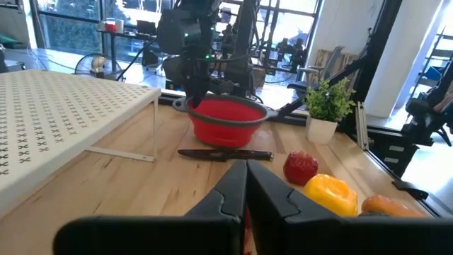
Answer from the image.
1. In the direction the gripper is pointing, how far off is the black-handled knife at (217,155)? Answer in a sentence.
The black-handled knife at (217,155) lies ahead of the gripper tips, along the gripper axis, by 313 millimetres.
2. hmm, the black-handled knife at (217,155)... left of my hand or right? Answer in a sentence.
To bring the tool in line with the black-handled knife at (217,155), nudge it left.
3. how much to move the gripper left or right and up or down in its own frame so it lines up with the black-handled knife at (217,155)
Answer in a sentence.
In gripper coordinates, pointing the fingers straight at the black-handled knife at (217,155) calls for a shift of 32 millimetres to the left and 147 millimetres down.
